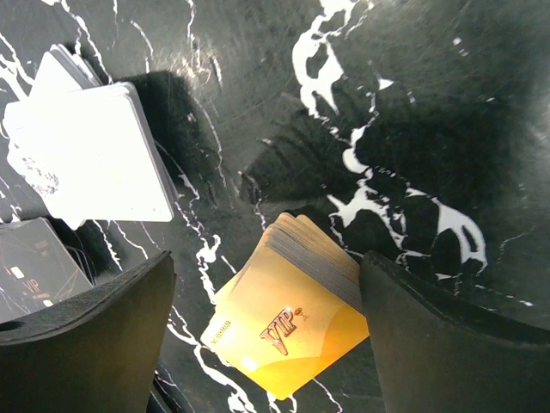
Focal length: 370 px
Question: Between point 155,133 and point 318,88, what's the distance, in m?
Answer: roughly 0.078 metres

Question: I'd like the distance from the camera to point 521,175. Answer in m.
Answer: Depth: 0.114 metres.

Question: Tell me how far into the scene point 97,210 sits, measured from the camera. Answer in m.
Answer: Roughly 0.180 metres from the viewpoint.

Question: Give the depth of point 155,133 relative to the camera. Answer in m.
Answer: I'd estimate 0.165 metres.

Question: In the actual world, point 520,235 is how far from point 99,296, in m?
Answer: Estimated: 0.130 metres.

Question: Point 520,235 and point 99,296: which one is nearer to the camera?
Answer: Point 99,296 is nearer the lens.

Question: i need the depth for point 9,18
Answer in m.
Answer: Roughly 0.167 metres from the viewpoint.

